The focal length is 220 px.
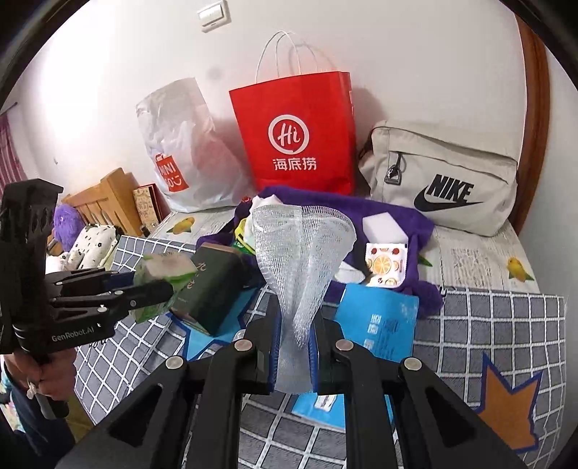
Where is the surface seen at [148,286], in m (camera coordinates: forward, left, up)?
(0.148, 0.112, -0.040)

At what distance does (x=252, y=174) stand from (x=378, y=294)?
1.433ft

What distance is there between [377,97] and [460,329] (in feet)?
1.58

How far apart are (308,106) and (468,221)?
37.1 cm

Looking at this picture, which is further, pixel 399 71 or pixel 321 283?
pixel 399 71

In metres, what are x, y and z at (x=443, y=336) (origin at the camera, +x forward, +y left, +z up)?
(0.208, -0.193, -0.126)

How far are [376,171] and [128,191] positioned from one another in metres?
1.01

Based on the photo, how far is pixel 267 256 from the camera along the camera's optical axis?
11.5cm

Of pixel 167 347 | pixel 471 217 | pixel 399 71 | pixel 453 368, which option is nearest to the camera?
pixel 453 368

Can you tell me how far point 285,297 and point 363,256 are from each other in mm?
251

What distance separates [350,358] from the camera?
6.8 cm

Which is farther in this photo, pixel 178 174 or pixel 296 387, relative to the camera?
pixel 178 174

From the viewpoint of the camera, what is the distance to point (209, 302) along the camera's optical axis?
0.866 feet

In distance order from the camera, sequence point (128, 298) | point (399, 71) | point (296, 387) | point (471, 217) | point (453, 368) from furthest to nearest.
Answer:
point (399, 71) → point (471, 217) → point (453, 368) → point (128, 298) → point (296, 387)

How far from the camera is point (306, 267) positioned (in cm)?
10.8

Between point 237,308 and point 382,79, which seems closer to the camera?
point 237,308

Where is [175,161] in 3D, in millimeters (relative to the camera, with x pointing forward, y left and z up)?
(426, 249, 162)

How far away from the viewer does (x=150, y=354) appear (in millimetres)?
248

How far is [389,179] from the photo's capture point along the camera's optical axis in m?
0.38

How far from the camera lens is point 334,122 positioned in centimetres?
36.6

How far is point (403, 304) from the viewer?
0.671 feet

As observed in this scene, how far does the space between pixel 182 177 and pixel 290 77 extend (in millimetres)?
312

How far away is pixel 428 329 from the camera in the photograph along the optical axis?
8.74 inches
